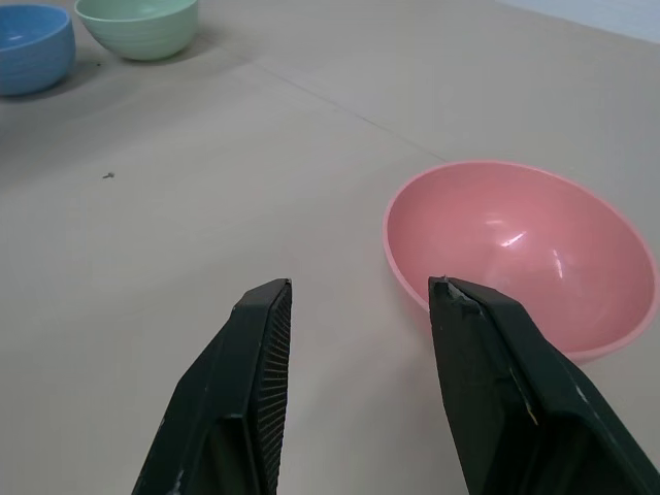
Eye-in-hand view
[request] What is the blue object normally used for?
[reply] Holding food
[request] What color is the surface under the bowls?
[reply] Light beige-gray
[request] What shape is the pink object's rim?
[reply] Round
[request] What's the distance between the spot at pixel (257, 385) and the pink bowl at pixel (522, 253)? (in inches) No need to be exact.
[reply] Best guess: 9 inches.
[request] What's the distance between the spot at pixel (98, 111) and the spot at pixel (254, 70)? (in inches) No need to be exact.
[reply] I get 7 inches.
